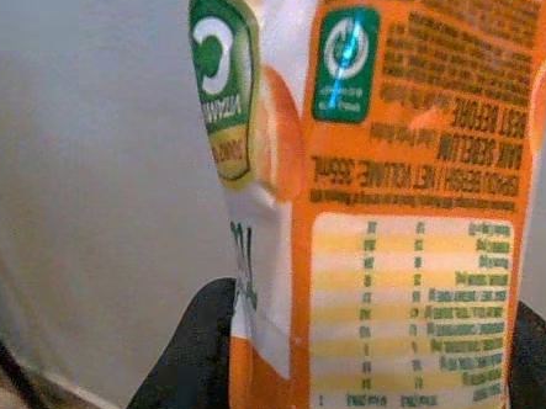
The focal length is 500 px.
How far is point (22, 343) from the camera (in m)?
0.77
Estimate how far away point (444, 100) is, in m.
0.06
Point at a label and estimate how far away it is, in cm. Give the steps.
Pixel: (409, 297)
Edges: (312, 356), (504, 363)
Size in the image = sqrt((504 - 312)**2 + (363 - 356)**2) = 192 px
Real size ~ 2.4 cm
Distance = focal length * real size / size in the image = 500 * 2.4 / 192 = 6.2 cm
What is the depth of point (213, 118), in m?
0.07
